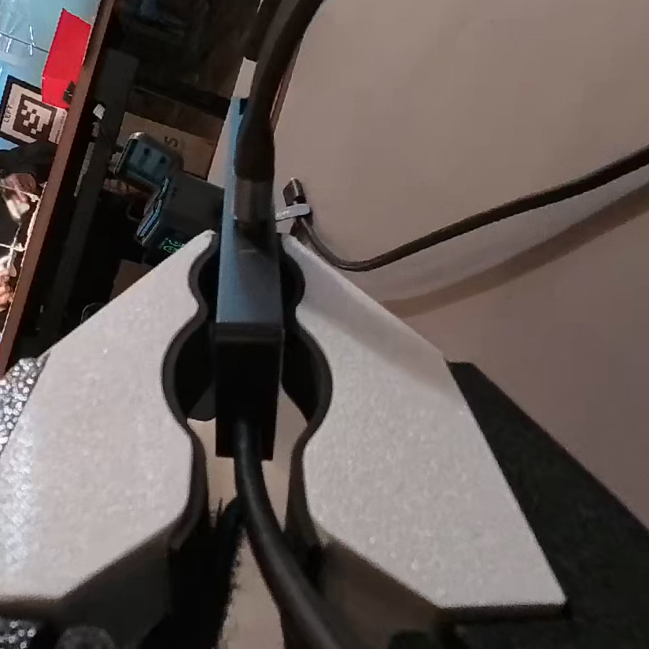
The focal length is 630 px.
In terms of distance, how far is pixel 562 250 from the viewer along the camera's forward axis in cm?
17.8

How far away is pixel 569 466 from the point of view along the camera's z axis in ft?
0.28

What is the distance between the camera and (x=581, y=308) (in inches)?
6.60

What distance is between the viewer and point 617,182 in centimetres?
16.8

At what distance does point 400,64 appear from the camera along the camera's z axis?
0.30 meters

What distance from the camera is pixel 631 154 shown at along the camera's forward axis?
6.18 inches

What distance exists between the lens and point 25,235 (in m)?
1.61

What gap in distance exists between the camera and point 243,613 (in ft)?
0.93

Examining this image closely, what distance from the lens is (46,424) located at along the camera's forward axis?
80 millimetres
